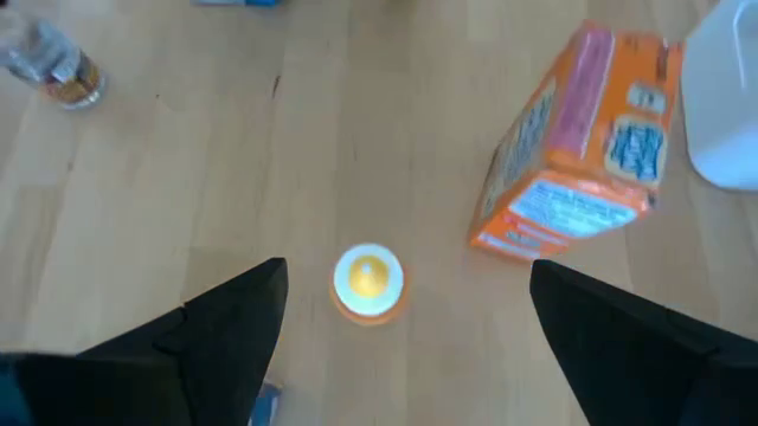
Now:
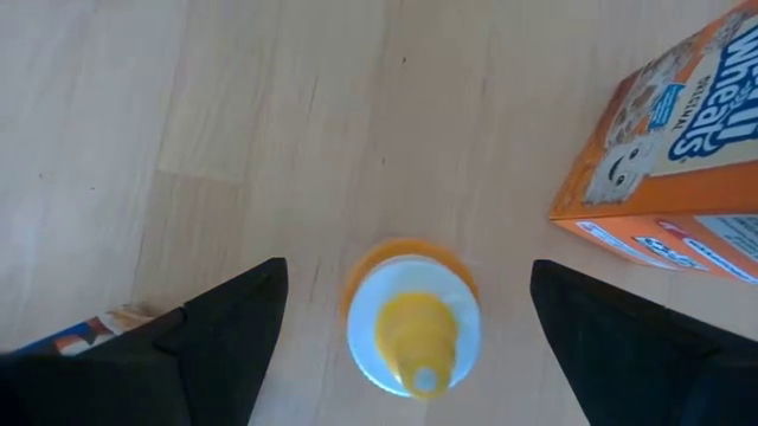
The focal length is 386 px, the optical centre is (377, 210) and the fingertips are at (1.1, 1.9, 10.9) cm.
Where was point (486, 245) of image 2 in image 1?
[426, 270]
